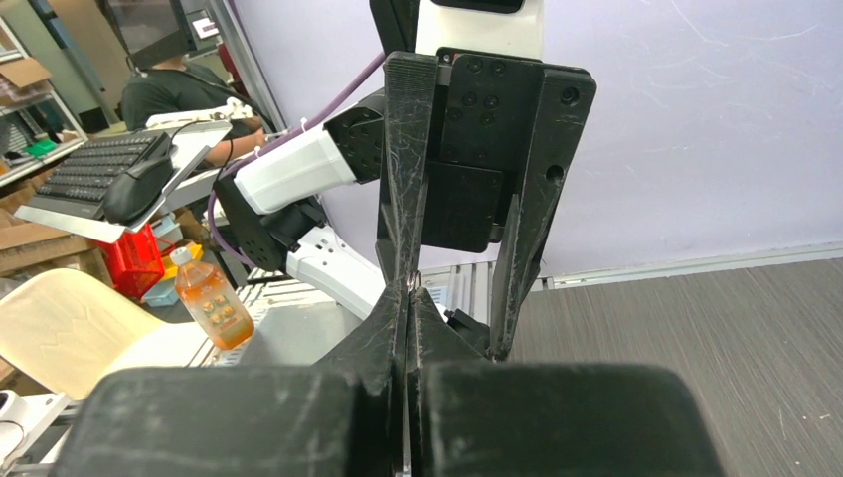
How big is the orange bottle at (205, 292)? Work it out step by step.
Actual size ≈ 20.3 cm
Endpoints: (176, 249), (240, 344)
Size in the image = √((240 − 176)² + (344 − 249)²) = 115 px
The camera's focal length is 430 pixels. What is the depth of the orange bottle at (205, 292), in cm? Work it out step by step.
Depth = focal length × actual size / size in the image = 430 × 20.3 / 115 = 75.9 cm
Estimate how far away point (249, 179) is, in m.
0.438
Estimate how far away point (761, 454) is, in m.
0.427
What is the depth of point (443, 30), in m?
0.192
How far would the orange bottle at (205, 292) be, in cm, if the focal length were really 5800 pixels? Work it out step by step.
Depth = focal length × actual size / size in the image = 5800 × 20.3 / 115 = 1023.8 cm
